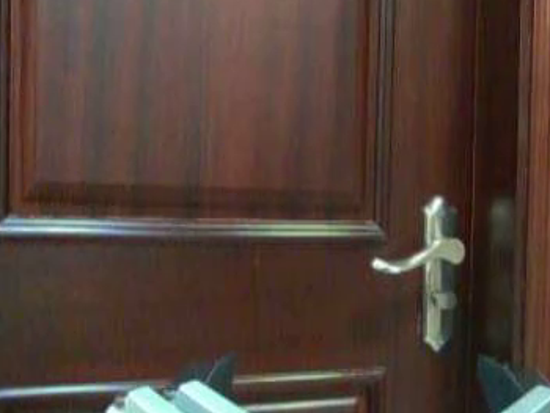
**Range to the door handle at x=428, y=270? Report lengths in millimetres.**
620 mm.

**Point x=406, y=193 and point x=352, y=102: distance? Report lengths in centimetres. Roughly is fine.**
11 cm.

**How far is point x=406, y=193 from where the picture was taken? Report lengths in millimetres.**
628 mm.

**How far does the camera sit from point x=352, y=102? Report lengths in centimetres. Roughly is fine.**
62 cm.

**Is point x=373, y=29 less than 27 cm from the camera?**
No.

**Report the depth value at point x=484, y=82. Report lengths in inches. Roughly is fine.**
24 in.

